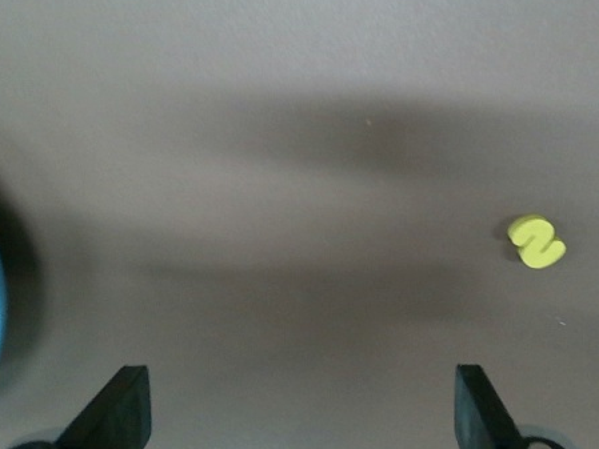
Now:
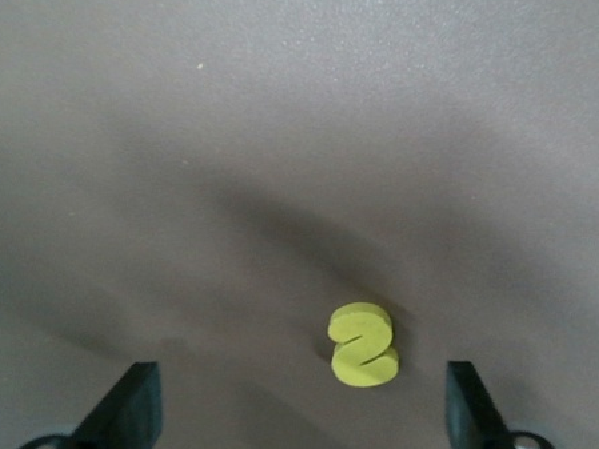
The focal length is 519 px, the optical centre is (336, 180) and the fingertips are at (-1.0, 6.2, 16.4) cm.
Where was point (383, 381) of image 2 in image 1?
[558, 258]
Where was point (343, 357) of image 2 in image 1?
[528, 252]
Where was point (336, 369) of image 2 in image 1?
[526, 261]
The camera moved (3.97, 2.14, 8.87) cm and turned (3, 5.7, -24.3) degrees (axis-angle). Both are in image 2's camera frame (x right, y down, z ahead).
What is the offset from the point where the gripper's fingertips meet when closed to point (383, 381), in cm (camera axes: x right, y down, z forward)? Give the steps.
Match in image 1: (558, 258)
Lens distortion: small
Corrected for the turn = (558, 258) rotated by (-3, -5.7, 24.3) degrees = (448, 355)
Disparity in x = 448 - 383 = 65 px
Pixels from centre = 448 - 336 = 112 px
Depth = (focal length × move right - pixels from centre × move ahead) / disparity = (519 × 3.97 - 112 × 8.87) / 65 = (2060.43 - 993.44) / 65 = 1066.99 / 65 = 16.4 cm
Right of the camera = (x - centre x) × depth / focal length = (383 - 336) × 16.4 / 519 = 1.5 cm
Down from the camera = (y - centre y) × depth / focal length = (381 - 180) × 16.4 / 519 = 6.4 cm
Offset = (right, down, depth) - fingertips = (1.5, 6.4, 16.4) - (-1.0, 6.2, 16.4) = (2.5, 0.2, 0.0) cm
Between the fingers? maybe
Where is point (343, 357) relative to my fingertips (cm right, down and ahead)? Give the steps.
Match in image 1: (528, 252)
Lens distortion: small
Corrected for the turn = (528, 252) rotated by (-3, -5.7, 24.3) degrees = (424, 338)
Disparity in x = 424 - 343 = 81 px
Pixels from centre = 424 - 336 = 88 px
Depth = (focal length × move right - pixels from centre × move ahead) / disparity = (519 × 3.97 - 88 × 8.87) / 81 = (2060.43 - 780.56) / 81 = 1279.87 / 81 = 15.8 cm
Right of the camera = (x - centre x) × depth / focal length = (343 - 336) × 15.8 / 519 = 0.2 cm
Down from the camera = (y - centre y) × depth / focal length = (357 - 180) × 15.8 / 519 = 5.4 cm
Offset = (right, down, depth) - fingertips = (0.2, 5.4, 15.8) - (-1.0, 6.2, 16.4) = (1.2, -0.8, -0.6) cm
Between the fingers? yes
